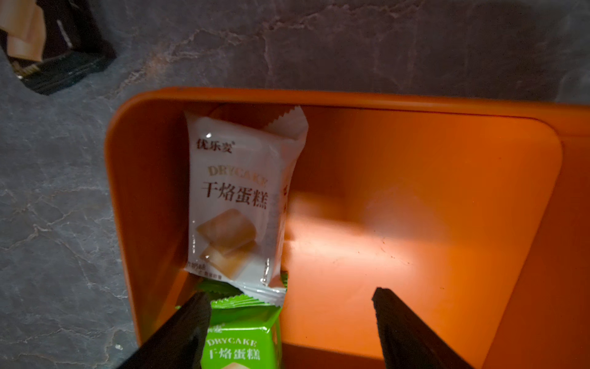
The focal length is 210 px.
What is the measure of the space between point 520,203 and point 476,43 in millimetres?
78

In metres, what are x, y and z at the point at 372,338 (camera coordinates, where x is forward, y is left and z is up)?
(0.139, -0.053, -0.097)

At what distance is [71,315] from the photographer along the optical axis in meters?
0.171

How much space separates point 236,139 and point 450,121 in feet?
0.336

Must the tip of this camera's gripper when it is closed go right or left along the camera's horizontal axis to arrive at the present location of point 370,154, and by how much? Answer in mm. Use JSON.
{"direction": "right", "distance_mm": 40}

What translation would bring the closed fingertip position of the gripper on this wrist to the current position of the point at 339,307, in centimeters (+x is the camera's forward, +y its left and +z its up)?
(4.0, -3.0, -2.5)

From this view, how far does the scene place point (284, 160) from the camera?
85 millimetres

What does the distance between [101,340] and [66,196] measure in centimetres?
12.1

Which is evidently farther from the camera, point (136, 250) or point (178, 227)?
point (178, 227)

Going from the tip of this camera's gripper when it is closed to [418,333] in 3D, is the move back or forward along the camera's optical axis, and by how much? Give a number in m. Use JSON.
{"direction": "back", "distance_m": 0.028}

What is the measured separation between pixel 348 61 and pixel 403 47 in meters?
0.026

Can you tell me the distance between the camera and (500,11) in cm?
9.0

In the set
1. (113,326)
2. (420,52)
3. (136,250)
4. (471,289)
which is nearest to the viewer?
(136,250)

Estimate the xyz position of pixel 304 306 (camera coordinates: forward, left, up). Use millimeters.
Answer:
(138, -7, -77)

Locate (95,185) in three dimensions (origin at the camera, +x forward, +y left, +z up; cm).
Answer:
(13.7, 13.1, -0.1)

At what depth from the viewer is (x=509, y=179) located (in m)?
0.104

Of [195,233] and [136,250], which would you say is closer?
[136,250]

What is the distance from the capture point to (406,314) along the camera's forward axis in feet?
0.248

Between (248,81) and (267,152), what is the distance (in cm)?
4.7

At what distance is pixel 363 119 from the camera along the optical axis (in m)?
0.106

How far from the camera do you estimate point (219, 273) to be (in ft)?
0.332

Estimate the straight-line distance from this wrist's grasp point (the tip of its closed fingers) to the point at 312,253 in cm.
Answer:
3.6

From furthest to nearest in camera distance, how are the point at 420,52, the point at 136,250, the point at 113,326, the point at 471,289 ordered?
the point at 113,326 > the point at 471,289 > the point at 420,52 > the point at 136,250

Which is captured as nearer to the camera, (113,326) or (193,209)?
(193,209)

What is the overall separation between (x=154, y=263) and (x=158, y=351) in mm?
34

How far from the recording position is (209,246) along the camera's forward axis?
98 mm

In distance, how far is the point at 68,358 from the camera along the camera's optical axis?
0.186 m
